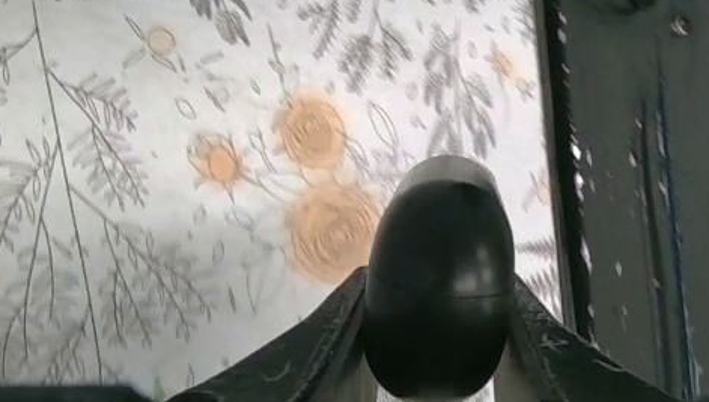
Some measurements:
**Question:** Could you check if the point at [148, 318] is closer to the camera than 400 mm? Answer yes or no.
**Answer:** yes

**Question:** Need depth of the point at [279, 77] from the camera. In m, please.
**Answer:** Roughly 0.262 m.

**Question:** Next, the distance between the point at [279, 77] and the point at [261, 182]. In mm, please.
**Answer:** I get 42 mm.

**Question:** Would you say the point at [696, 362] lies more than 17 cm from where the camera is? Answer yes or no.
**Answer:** yes

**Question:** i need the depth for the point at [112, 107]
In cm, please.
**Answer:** I'd say 24.2 cm.

